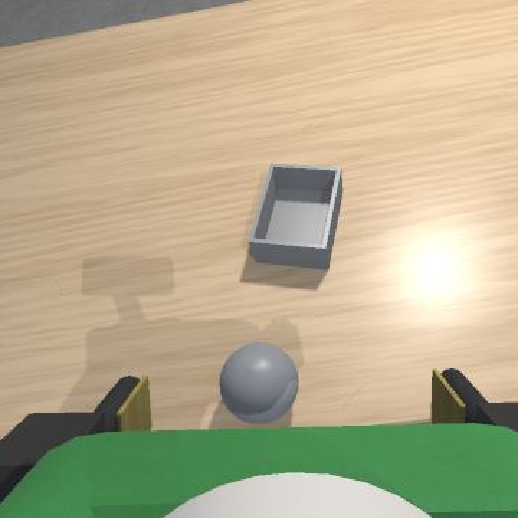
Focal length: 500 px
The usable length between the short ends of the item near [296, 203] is 0.079 meters.
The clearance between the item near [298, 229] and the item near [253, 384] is 0.086 meters.
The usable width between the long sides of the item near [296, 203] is 0.058 meters.
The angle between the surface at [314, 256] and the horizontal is 90 degrees.
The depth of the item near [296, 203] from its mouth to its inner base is 0.031 meters.
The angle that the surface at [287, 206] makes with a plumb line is 90 degrees.
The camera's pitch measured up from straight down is 34 degrees.
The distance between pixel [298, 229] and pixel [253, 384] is 0.168 meters.
